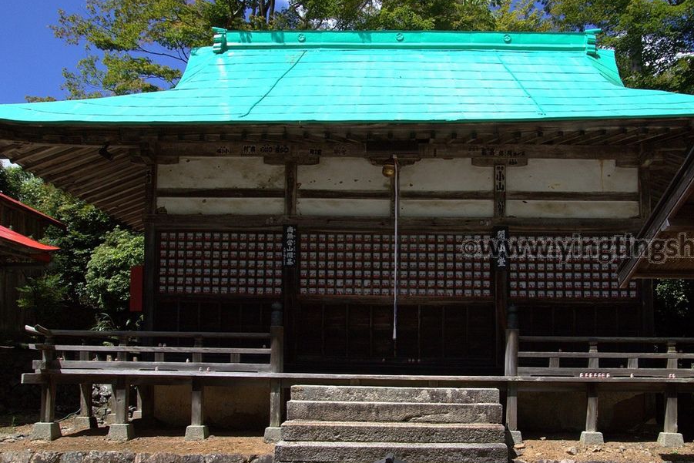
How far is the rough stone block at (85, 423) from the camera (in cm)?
1012.5
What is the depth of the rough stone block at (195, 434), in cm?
885.2
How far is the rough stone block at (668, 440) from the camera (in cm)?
875.0
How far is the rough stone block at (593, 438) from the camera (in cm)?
871.1
